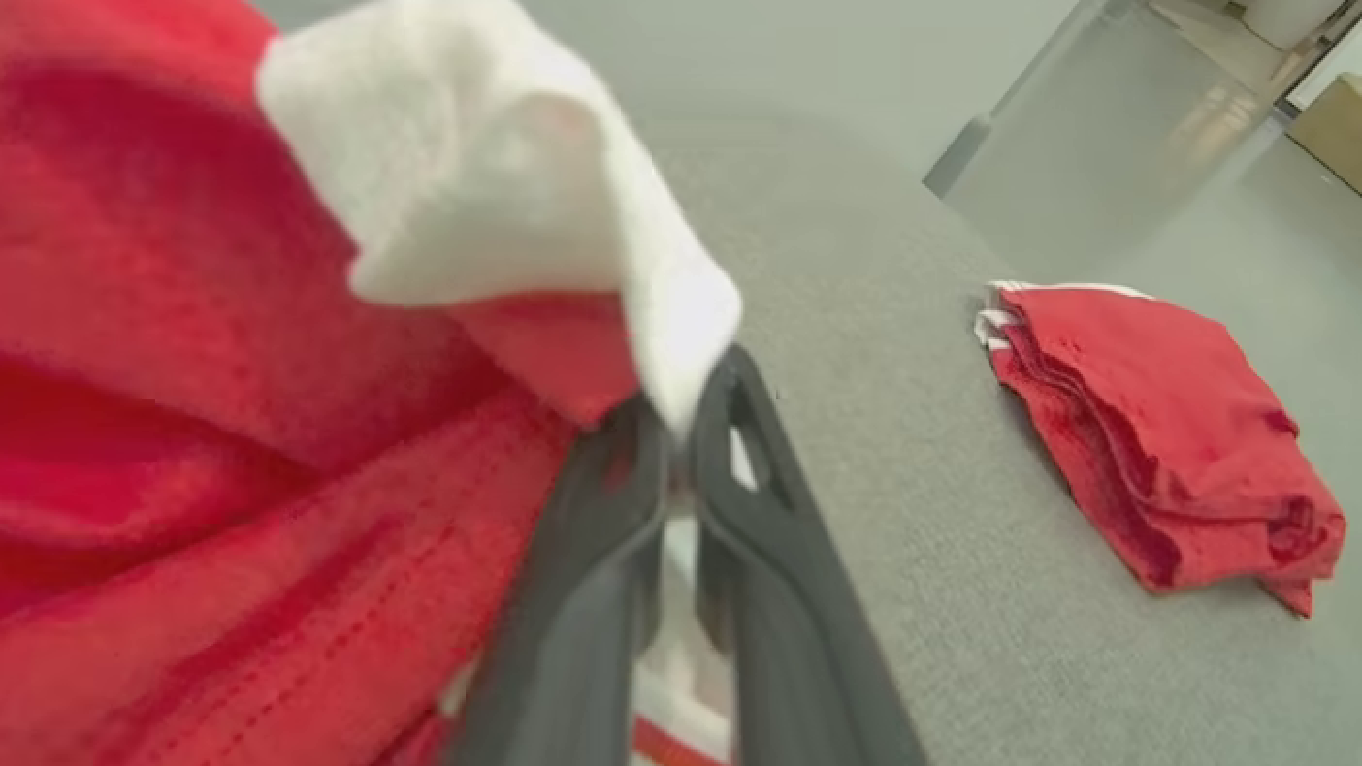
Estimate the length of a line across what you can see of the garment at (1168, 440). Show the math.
Actual span ~ 17.0 cm
Opposite edges: (1054, 287), (1301, 616)
Span in the image = sqrt((1301 - 1054)**2 + (616 - 287)**2) = 411 px
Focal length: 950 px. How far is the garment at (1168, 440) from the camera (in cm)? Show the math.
Depth = focal length * actual span / span in the image = 950 * 17.0 / 411 = 39.3 cm
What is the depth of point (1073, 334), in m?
0.40
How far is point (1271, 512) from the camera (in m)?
0.36
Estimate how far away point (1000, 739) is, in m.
0.26
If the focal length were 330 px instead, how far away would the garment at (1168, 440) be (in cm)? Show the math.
Depth = focal length * actual span / span in the image = 330 * 17.0 / 411 = 13.6 cm
